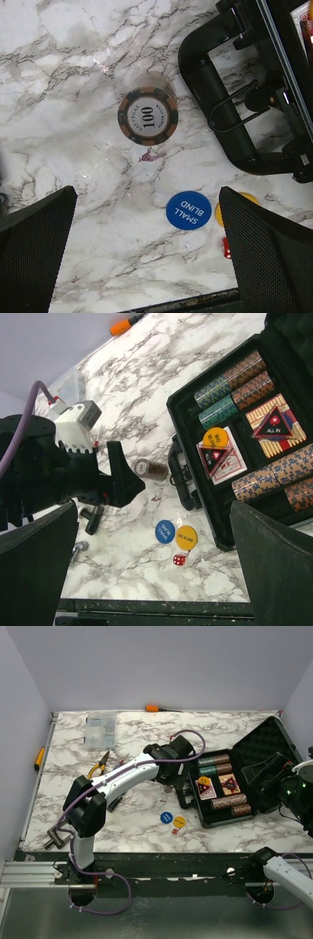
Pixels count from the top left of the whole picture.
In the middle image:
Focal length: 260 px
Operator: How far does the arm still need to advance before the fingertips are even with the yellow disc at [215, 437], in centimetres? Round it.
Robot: 28
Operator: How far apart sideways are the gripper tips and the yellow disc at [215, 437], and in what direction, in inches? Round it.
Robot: right 4
